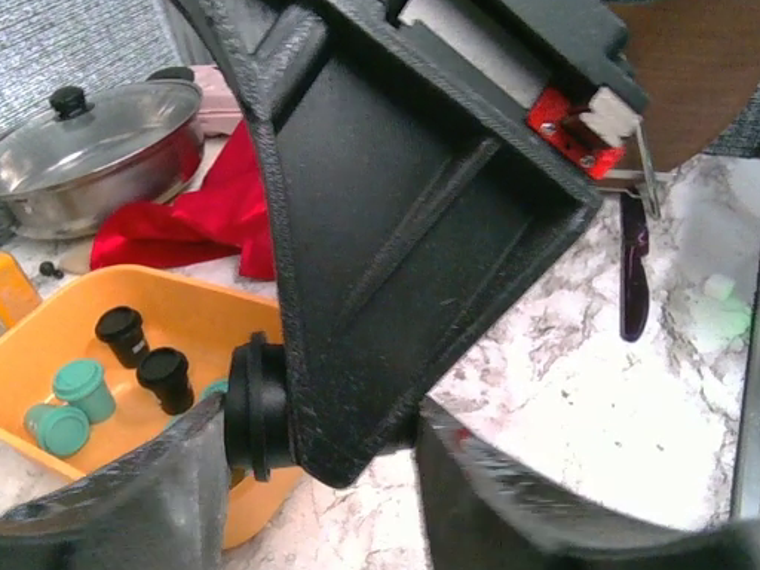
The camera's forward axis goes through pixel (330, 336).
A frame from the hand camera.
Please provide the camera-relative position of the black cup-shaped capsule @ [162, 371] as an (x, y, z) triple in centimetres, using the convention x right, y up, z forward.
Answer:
(-11.3, -2.4, 39.3)
